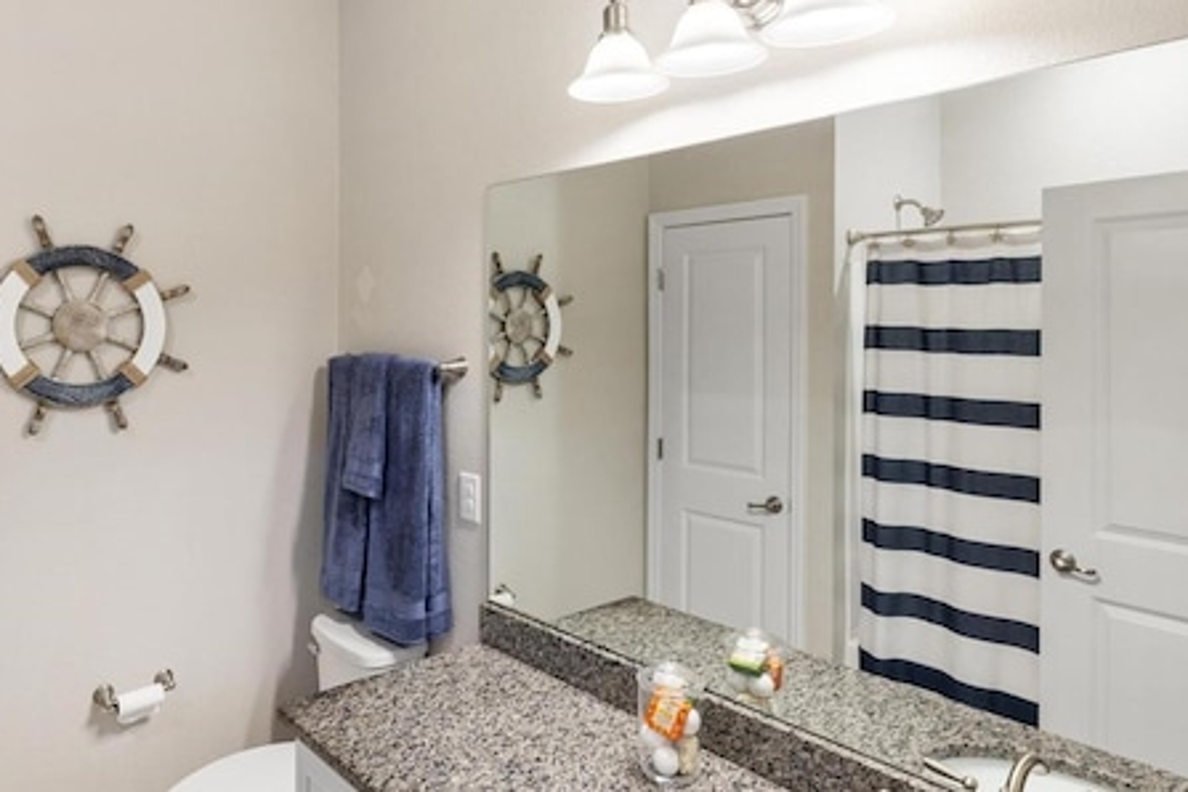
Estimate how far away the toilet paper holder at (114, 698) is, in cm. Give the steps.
Opposite edges: (93, 704), (175, 683)
True size ≈ 21.1 cm
Size in the image = √((175 − 93)² + (704 − 683)²) = 85 px
Focal length ≈ 820 px
Distance = focal length × true size / size in the image = 820 × 21.1 / 85 = 203.6 cm
